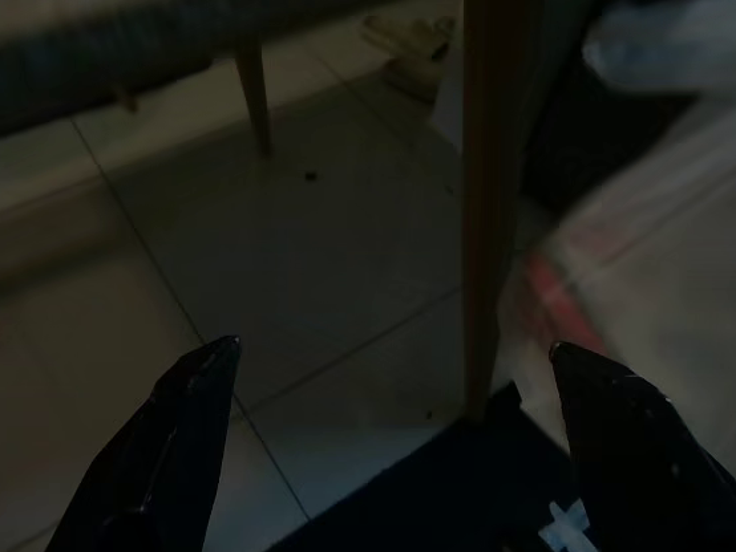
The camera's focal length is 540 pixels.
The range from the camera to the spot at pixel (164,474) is 7.1 cm.
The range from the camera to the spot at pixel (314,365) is 88.0 cm.
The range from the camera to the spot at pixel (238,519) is 73.4 cm.
